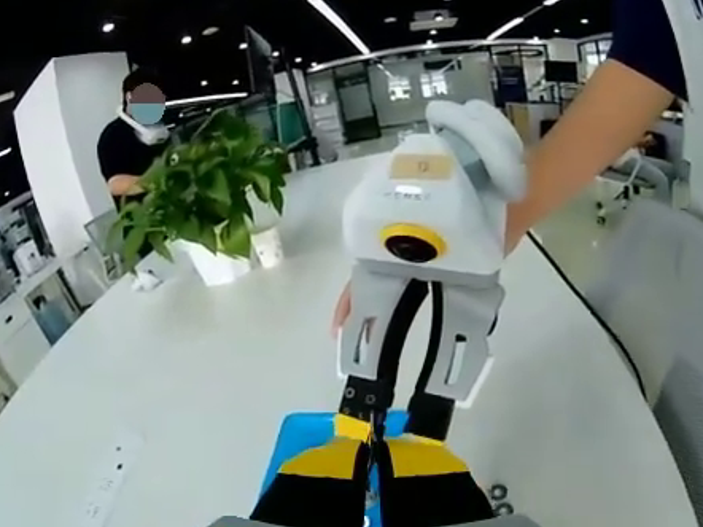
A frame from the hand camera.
closer one (the surface at (312,59), the surface at (185,440)):
The surface at (185,440).
distance to the surface at (498,343) minus distance to the surface at (632,419):
14.8 cm.
viewer distance to the surface at (341,179):
131.0 cm.
deeper of the surface at (621,322) and the surface at (100,225):
The surface at (100,225).
